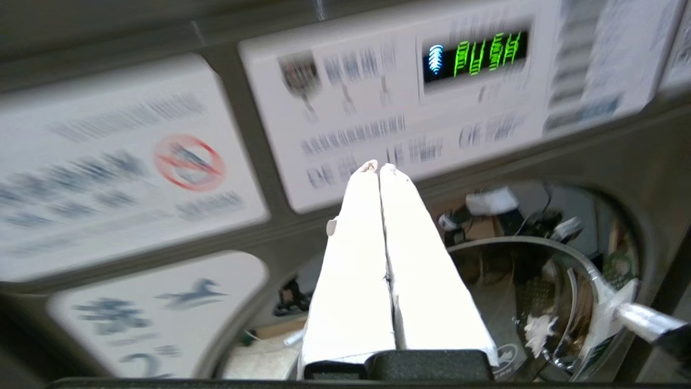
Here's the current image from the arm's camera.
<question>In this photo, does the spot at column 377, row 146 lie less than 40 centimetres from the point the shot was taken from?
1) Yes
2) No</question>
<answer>1</answer>
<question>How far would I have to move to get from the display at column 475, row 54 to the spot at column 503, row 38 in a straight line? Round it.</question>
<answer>2 centimetres</answer>
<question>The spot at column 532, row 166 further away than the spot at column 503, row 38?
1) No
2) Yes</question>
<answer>2</answer>
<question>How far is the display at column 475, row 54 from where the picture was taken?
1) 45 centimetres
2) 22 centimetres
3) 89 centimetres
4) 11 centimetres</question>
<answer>2</answer>
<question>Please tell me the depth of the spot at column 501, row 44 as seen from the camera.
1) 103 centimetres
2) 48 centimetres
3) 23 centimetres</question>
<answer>3</answer>
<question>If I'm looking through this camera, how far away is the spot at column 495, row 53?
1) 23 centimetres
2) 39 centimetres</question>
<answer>1</answer>
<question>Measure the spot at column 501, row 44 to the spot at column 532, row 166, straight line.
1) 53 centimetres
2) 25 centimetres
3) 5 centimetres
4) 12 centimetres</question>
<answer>4</answer>
